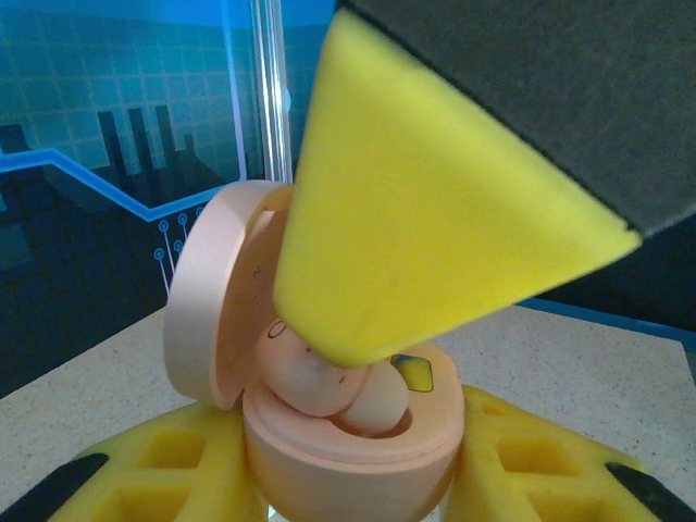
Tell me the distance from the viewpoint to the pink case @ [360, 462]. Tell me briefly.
5.8 centimeters from the camera.
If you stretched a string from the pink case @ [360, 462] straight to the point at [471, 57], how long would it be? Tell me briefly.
About 5.1 centimeters.
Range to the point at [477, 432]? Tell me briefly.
6.8 centimeters from the camera.
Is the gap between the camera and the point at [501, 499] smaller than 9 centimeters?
yes
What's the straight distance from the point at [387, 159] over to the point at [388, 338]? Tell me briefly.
Around 2.2 centimeters.
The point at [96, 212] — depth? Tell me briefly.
Around 54.3 centimeters.
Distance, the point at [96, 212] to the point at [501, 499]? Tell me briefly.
Best guess: 60.6 centimeters.
